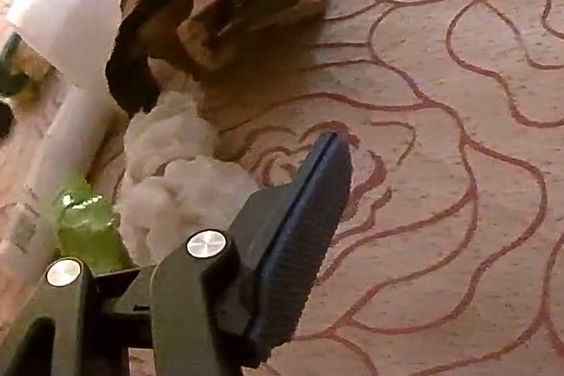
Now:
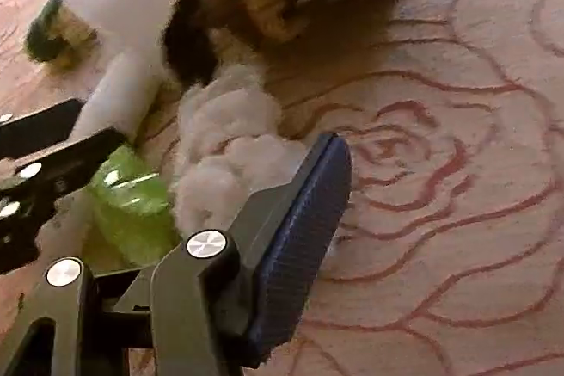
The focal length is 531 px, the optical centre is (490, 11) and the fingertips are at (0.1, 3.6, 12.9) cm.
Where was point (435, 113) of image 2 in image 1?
[357, 131]
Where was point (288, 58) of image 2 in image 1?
[223, 85]
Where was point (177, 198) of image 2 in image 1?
[120, 217]
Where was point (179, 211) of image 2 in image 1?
[122, 229]
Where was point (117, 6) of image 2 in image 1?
[67, 41]
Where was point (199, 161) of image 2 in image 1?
[139, 182]
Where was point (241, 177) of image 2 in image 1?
[176, 197]
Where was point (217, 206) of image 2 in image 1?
[153, 223]
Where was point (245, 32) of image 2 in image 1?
[182, 62]
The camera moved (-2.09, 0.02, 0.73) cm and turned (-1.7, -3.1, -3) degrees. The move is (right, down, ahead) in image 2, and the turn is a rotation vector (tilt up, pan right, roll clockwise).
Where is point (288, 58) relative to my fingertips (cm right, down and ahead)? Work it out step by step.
Match in image 1: (223, 85)
Lens distortion: too large to triangulate
Estimated depth ≈ 20.7 cm
Right of the camera ≈ -8.3 cm
Down from the camera ≈ 2.0 cm
From the fingertips = (right, down, depth) - fingertips = (-8.3, 2.0, 20.7) - (0.1, 3.6, 12.9) = (-8.4, -1.6, 7.8) cm
Between the fingers? no
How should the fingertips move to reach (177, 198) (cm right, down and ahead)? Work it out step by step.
Match in image 1: (120, 217)
Lens distortion: too large to triangulate
Estimated depth ≈ 12.8 cm
Right of the camera ≈ -9.1 cm
Down from the camera ≈ 5.5 cm
From the fingertips = (right, down, depth) - fingertips = (-9.1, 5.5, 12.8) - (0.1, 3.6, 12.9) = (-9.2, 1.9, -0.1) cm
Between the fingers? no
